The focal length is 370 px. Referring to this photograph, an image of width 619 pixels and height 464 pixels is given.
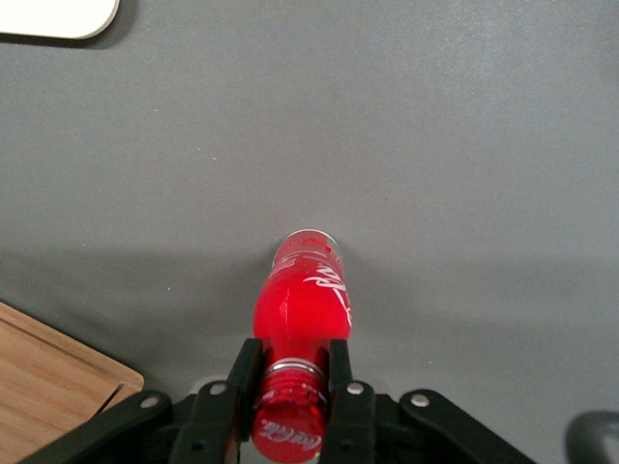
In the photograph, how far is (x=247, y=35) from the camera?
0.26 metres

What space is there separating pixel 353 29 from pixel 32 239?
0.958ft

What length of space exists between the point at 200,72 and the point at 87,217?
0.14 metres

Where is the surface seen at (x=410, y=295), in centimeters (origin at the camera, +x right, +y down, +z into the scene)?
(8.0, 5.2, 30.8)

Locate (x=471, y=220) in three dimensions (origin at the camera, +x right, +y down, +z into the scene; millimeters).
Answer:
(125, -9, 295)

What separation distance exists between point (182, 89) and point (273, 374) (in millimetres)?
226

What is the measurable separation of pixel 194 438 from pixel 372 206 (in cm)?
23.1

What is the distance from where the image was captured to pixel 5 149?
10.83 inches

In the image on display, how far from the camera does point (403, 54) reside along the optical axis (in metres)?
0.27

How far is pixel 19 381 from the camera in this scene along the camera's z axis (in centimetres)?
26.2

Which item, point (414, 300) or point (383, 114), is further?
point (414, 300)

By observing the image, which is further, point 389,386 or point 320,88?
point 389,386

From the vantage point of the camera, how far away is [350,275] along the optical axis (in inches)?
11.91

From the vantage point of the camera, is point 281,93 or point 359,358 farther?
point 359,358

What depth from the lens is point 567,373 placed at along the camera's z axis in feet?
1.07

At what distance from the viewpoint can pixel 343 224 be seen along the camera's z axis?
0.29 metres

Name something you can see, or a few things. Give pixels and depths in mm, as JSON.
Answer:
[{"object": "glossy red coke bottle", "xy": [302, 302], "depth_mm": 153}]

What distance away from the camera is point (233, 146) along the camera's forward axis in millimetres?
279
